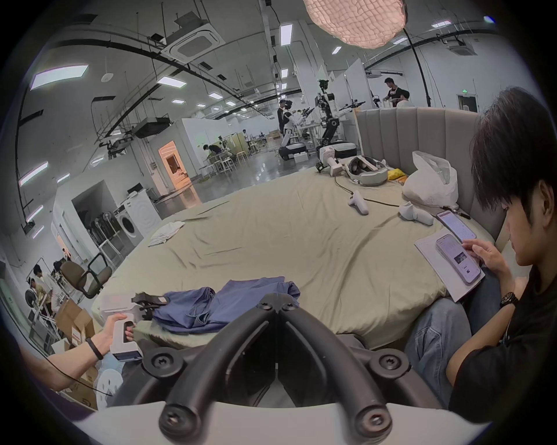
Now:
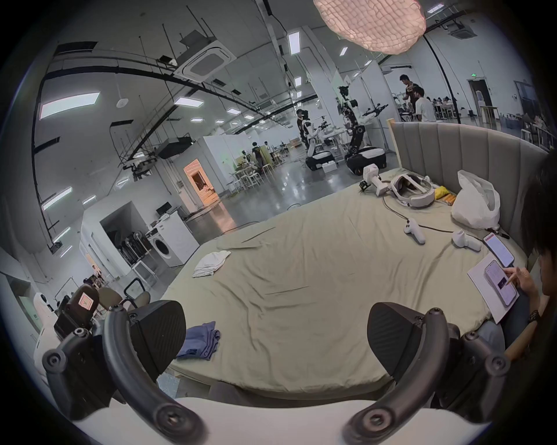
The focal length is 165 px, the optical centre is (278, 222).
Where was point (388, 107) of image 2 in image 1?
[365, 105]
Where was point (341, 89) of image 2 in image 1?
[321, 82]
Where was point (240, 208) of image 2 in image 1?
[210, 192]
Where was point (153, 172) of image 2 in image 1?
[128, 151]
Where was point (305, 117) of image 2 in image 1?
[287, 108]
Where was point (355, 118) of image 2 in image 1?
[330, 111]
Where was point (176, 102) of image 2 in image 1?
[159, 80]
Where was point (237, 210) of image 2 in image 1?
[207, 194]
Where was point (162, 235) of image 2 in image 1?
[129, 212]
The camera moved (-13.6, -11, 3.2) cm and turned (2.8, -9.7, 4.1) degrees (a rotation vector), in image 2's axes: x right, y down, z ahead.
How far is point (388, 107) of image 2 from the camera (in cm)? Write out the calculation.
Same point in image 1: (365, 105)
Lens distortion: too large to triangulate
Estimated depth ≈ 192.1 cm
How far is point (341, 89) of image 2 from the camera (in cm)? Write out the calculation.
Same point in image 1: (321, 82)
Lens distortion: too large to triangulate
Estimated depth ≈ 198.2 cm
